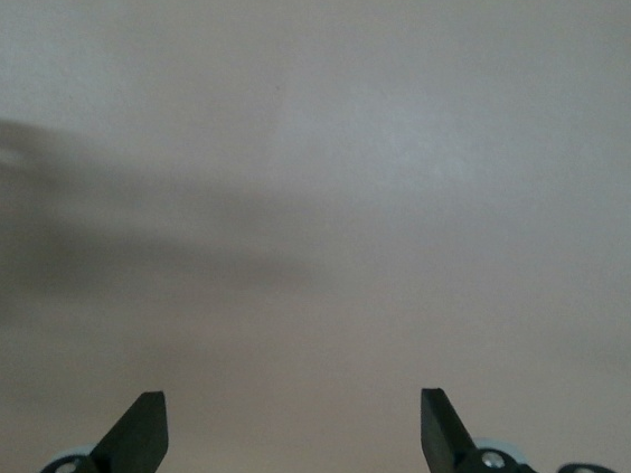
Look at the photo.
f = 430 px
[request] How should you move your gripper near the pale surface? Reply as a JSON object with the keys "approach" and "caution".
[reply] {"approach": "move slowly toward the surface with the fingers open", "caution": "stop at light contact so the fingertips don't press into or scrape the surface"}
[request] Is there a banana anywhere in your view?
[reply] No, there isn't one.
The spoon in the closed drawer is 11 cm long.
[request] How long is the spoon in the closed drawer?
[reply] The spoon in the closed drawer is 11 cm long.
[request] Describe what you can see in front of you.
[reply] I see a plain, pale greyish-beige surface with a soft shadow on the left and a faint bright patch toward the upper right. Two dark gripper fingers with metal screws poke in at the bottom edge, and there is nothing between them.
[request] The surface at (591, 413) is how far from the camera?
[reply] ~22 inches.
